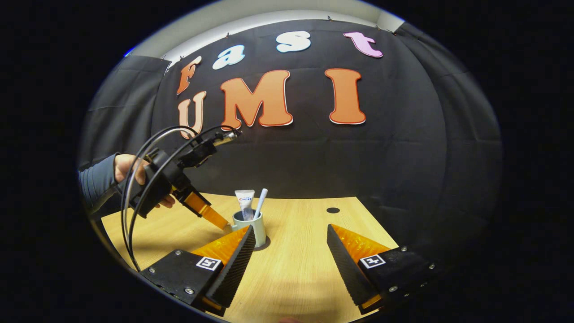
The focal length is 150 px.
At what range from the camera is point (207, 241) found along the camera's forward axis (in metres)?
0.299

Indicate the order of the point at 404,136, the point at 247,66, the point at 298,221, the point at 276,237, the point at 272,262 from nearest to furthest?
the point at 272,262, the point at 276,237, the point at 298,221, the point at 404,136, the point at 247,66

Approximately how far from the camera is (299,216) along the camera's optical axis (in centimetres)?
47.4

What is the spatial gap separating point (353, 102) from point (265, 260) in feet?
2.268

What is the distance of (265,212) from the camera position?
20.47 inches

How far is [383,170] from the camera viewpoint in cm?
55.7

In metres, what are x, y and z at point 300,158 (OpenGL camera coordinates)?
(0.050, 0.035, -0.626)

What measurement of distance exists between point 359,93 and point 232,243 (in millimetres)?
690

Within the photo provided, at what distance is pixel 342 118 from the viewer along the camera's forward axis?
21.44 inches

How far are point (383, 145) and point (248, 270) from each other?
69.2 centimetres

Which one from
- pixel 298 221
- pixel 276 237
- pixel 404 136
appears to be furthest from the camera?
pixel 404 136

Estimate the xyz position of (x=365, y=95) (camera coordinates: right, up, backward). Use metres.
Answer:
(0.336, 0.348, -0.495)

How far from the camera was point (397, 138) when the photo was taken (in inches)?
19.98

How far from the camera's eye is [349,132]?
555 millimetres

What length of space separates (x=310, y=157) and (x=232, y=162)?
38.7 centimetres

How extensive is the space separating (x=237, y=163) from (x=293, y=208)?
1.223 ft

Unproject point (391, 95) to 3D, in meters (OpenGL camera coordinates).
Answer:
(0.478, 0.372, -0.462)

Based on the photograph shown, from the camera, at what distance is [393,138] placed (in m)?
0.514

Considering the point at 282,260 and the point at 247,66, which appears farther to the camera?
the point at 247,66

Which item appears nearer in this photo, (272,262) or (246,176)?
(272,262)

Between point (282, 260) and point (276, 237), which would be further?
point (276, 237)

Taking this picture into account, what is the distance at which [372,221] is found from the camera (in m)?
0.373

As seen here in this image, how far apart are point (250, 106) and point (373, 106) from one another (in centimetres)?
56.0
